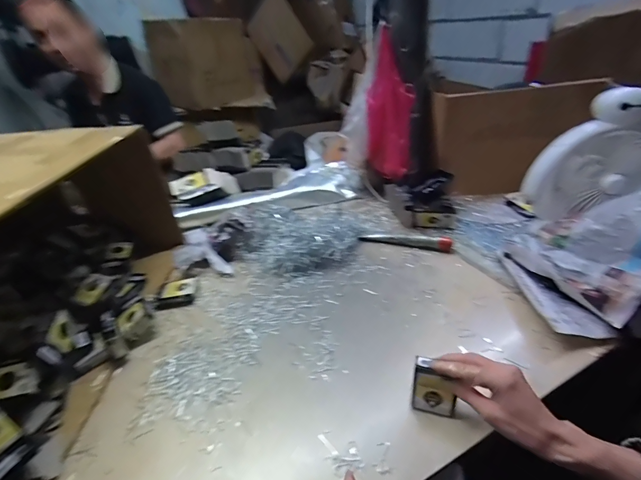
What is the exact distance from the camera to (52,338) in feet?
1.65

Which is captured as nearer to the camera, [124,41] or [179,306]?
[179,306]

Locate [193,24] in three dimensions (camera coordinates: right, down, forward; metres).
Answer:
(-0.668, -1.140, 1.750)

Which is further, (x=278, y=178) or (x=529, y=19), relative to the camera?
(x=529, y=19)

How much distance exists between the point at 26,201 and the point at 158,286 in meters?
0.34

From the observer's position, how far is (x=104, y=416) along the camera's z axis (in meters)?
0.48

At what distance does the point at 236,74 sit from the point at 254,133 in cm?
41.8

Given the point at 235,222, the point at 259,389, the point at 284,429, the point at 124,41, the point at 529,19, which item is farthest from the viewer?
the point at 124,41

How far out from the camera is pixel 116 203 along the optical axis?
2.378 feet

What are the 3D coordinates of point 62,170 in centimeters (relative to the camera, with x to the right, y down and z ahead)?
(-35.5, -9.6, 45.7)

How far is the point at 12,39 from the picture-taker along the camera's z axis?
193.8 centimetres

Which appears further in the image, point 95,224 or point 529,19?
point 529,19

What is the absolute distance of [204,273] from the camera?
0.75 meters

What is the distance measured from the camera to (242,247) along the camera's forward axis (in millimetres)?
763

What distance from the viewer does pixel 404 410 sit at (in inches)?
17.62

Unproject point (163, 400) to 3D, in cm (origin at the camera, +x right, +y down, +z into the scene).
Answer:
(-23.4, 24.0, 49.5)

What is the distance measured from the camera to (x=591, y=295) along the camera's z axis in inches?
19.92

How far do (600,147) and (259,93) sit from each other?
2001mm

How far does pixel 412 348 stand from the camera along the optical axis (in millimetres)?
528

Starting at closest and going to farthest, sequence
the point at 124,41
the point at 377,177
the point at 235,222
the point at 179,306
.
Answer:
the point at 179,306, the point at 235,222, the point at 377,177, the point at 124,41

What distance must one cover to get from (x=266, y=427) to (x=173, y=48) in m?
2.05

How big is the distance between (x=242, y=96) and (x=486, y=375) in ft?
7.10

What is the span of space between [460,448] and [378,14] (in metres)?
0.85
